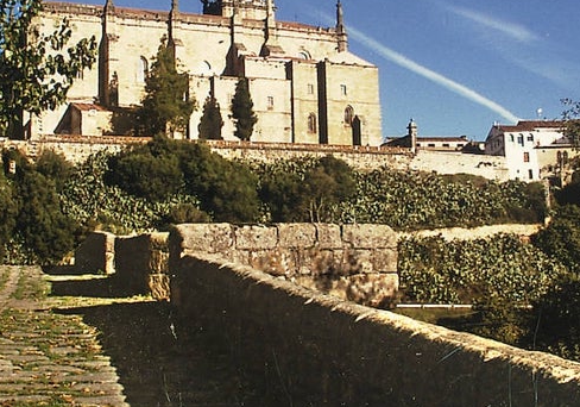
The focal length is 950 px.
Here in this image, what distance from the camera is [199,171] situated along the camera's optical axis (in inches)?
2495

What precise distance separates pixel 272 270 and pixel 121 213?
159ft

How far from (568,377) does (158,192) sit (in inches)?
2331

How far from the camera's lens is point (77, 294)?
16700mm

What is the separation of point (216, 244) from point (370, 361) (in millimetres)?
7320

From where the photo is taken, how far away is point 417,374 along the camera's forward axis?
13.7 ft

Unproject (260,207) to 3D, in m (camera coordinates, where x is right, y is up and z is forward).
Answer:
(-2.12, -0.27, 65.64)

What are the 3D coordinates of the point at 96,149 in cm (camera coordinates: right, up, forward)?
(-1394, 391, 6714)

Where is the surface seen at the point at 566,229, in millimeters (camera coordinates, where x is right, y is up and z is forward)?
(9439, -863, 35404)

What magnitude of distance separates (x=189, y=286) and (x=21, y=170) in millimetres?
46251

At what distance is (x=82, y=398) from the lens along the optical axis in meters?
6.82

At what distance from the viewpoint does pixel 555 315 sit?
2204cm

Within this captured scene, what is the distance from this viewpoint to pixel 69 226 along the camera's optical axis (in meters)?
48.3

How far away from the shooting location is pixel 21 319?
12.4m

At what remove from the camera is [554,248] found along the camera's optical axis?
126 feet

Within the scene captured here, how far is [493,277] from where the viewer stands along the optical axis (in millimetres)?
37836

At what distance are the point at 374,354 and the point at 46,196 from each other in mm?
46283
